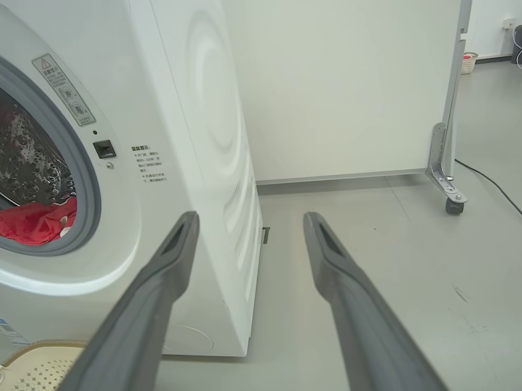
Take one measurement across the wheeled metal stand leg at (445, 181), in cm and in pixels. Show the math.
Real size ≈ 23.4 cm
Opposite edges: (432, 135), (454, 213)
Size in the image = √((454 − 432)² + (213 − 135)²) = 81 px
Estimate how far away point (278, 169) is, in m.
0.903
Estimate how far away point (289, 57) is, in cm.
70.1
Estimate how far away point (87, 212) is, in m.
0.352
